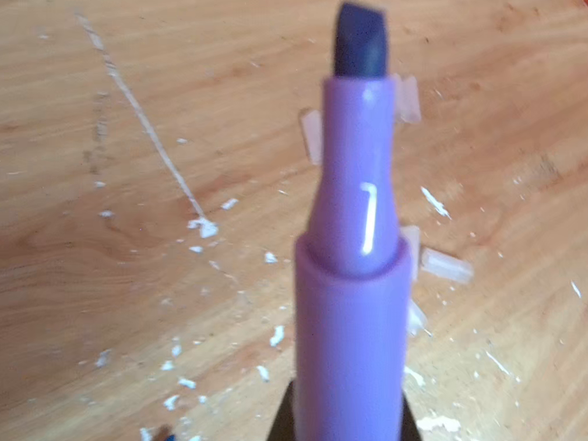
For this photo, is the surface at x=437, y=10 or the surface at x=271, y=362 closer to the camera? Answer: The surface at x=271, y=362
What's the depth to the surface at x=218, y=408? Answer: 23.4 centimeters
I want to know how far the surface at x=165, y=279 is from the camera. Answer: 24.7 centimeters
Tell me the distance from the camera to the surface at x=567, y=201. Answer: 33.9 centimeters
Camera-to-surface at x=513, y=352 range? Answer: 28.2 centimeters
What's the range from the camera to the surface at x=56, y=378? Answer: 22.2 centimeters
